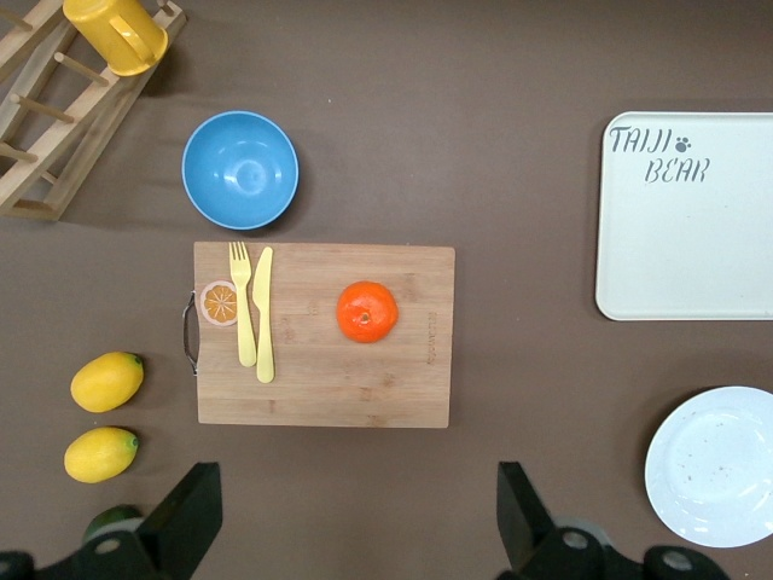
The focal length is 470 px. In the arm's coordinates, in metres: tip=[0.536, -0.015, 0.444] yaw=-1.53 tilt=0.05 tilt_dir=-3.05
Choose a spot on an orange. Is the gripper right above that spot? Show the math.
Orange: at (366, 311)
Going straight down, the gripper lands at: (380, 303)
Gap right in the image ≈ -0.016 m
Gap up in the image ≈ -0.008 m
Image right, in the arm's axes = (cos(yaw), sin(yaw)) = (cos(-1.53), sin(-1.53)) = (0.041, -0.999)
Image up, in the arm's axes = (-sin(yaw), cos(yaw)) = (0.999, 0.041)
Move = gap right × image right + gap up × image up = -0.016 × (0.041, -0.999) + (-0.008) × (0.999, 0.041) = (-0.009, 0.016) m
New position = tip + move = (0.536, -0.015) + (-0.009, 0.016) = (0.527, 0.001) m
Length of the move = √((-0.009)² + 0.016²) = 0.018 m
Lined up (within 0.02 m)? 0.018 < 0.02, so yes
